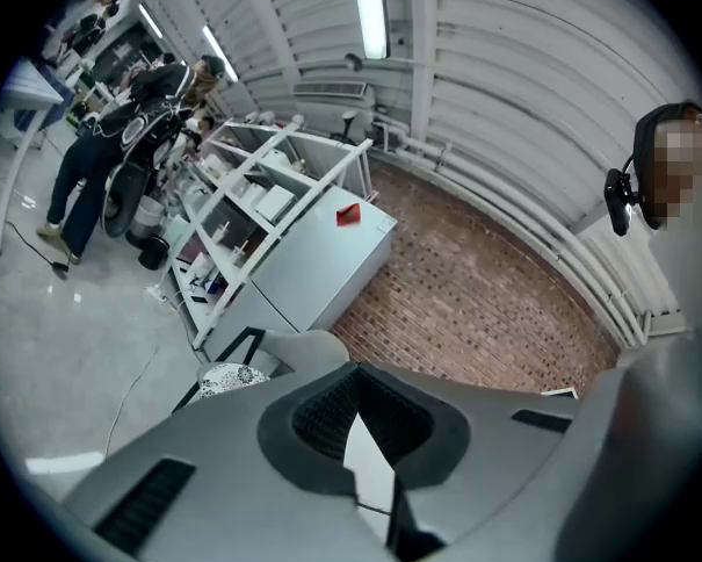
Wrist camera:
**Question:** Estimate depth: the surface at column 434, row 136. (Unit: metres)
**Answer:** 1.490 m

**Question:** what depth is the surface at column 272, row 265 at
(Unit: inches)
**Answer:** 41.2 in

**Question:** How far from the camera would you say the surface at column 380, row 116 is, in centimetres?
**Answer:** 150.5 cm

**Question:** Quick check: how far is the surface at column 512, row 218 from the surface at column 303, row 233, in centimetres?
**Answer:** 188.4 cm

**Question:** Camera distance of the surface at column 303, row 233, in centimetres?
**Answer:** 106.1 cm

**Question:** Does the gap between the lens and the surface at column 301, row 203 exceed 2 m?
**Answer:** Nope

